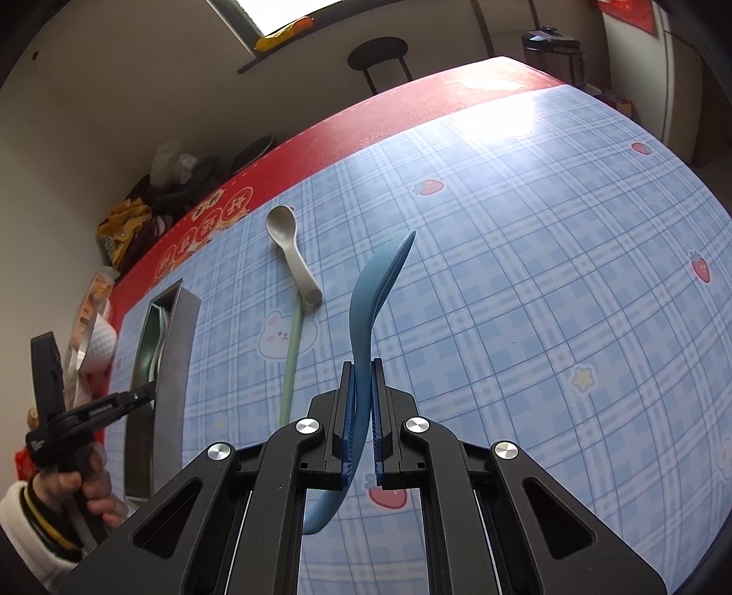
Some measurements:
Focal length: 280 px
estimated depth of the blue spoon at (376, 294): 11.5 cm
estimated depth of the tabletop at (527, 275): 16.9 cm
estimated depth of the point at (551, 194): 18.6 cm
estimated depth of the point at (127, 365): 37.4 cm
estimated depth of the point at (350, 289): 22.9 cm
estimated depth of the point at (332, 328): 21.8 cm
